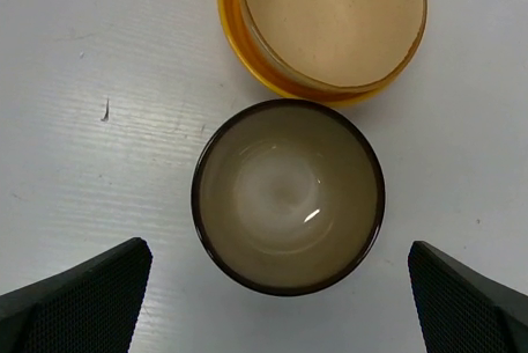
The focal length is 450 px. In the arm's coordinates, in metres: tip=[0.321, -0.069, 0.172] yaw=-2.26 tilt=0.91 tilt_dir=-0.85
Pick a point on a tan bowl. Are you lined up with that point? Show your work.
Tan bowl: at (288, 185)
Going straight down, the gripper lands at: (241, 225)
Offset right in the image ~ 0.032 m
Offset up in the image ~ 0.027 m
Image right, in the arm's axes = (cos(yaw), sin(yaw)) = (cos(-2.26), sin(-2.26)) = (-0.636, -0.772)
Image up, in the arm's axes = (-sin(yaw), cos(yaw)) = (0.772, -0.636)
Move = offset right * image right + offset up * image up = 0.032 * (-0.636, -0.772) + 0.027 * (0.772, -0.636) = (0.000, -0.042) m
New position = tip + move = (0.321, -0.069) + (0.000, -0.042) = (0.321, -0.111) m
Length of the move = sqrt(0.000**2 + (-0.042)**2) = 0.042 m
Lined up (within 0.02 m)? 0.042 >= 0.02, so no
